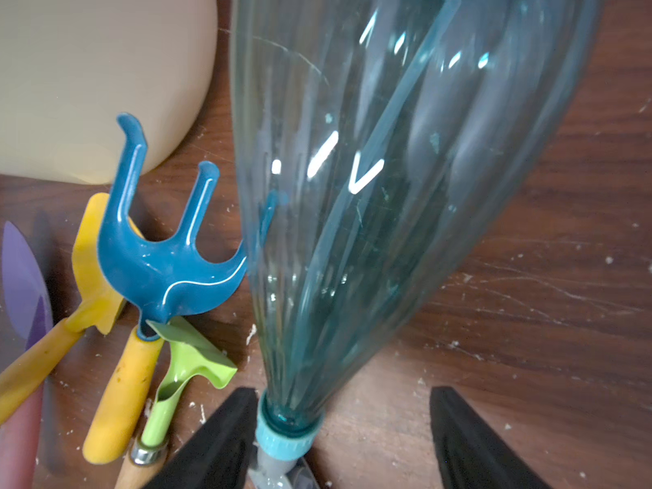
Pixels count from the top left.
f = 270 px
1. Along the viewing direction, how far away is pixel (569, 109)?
That's 0.109 metres.
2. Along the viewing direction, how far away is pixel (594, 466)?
That's 0.100 metres.
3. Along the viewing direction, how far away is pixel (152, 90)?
That's 0.158 metres.
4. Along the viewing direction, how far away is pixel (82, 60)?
That's 0.126 metres.
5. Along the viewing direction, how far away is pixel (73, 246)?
That's 0.238 metres.
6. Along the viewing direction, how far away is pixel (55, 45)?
That's 0.116 metres.
